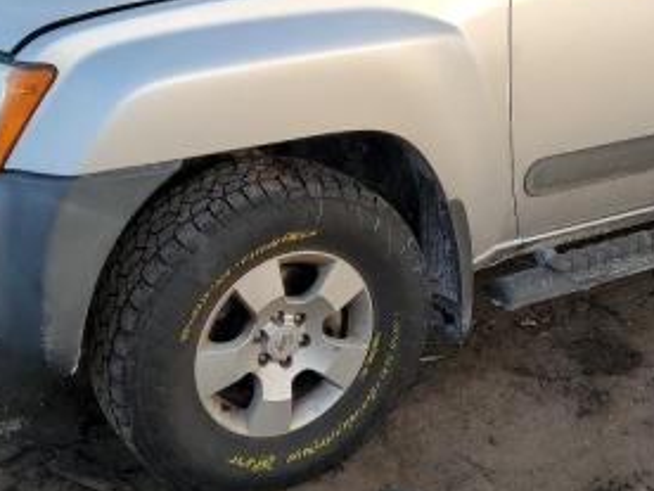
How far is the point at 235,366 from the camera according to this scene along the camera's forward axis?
308 centimetres

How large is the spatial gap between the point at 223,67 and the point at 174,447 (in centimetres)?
89

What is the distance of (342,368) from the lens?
3.23 m

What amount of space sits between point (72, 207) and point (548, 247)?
1.47 m

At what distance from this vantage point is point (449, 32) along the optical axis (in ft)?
10.1

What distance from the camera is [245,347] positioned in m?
3.08

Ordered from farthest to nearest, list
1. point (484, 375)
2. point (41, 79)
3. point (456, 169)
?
point (484, 375), point (456, 169), point (41, 79)

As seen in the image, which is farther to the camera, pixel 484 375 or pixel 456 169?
pixel 484 375

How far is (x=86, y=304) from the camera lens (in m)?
2.86

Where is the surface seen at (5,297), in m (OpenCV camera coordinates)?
(-0.68, 0.11, 2.81)

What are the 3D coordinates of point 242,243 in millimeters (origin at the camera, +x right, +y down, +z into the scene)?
(-189, -7, 2924)

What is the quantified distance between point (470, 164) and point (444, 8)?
42 centimetres

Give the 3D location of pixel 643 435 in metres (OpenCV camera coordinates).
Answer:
(0.88, 0.53, 3.53)

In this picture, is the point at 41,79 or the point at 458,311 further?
the point at 458,311

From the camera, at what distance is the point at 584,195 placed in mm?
3561

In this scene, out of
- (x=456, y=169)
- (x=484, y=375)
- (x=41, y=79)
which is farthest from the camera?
(x=484, y=375)

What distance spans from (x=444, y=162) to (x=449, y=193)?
0.09m

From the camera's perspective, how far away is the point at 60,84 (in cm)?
270

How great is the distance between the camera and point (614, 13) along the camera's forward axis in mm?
3347

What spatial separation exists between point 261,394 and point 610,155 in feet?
3.93

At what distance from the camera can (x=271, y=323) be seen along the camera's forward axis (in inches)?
123

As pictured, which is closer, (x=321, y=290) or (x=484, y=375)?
(x=321, y=290)

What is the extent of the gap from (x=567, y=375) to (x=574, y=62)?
1.02 meters
